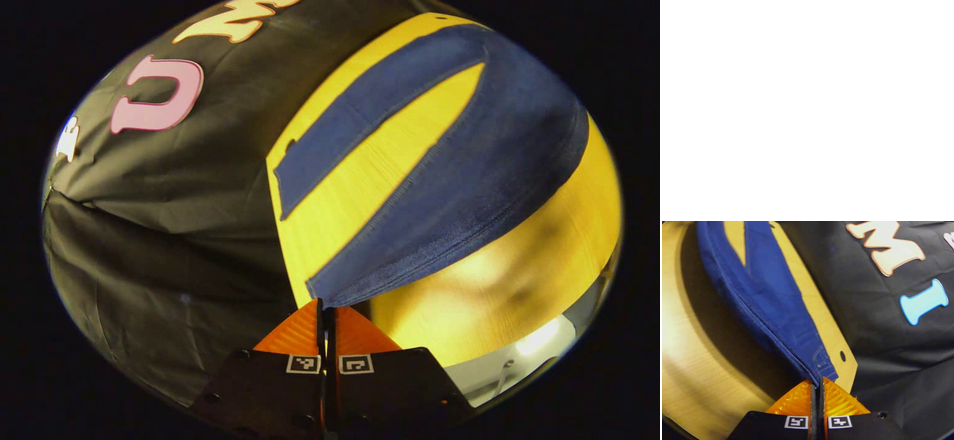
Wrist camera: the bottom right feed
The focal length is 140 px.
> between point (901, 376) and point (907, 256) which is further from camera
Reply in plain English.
Point (901, 376) is further away.
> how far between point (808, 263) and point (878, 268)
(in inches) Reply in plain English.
Roughly 15.0 in.
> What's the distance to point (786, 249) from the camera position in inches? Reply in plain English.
It's 22.0 in away.
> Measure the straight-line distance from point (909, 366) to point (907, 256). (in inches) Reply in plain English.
Straight line: 28.1 in.
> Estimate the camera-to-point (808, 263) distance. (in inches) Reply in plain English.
Looks like 26.5 in.
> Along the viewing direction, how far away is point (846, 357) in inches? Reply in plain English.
Depth: 25.2 in.
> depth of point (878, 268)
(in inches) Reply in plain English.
19.8 in from the camera.
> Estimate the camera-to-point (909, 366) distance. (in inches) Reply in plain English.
Approximately 24.8 in.
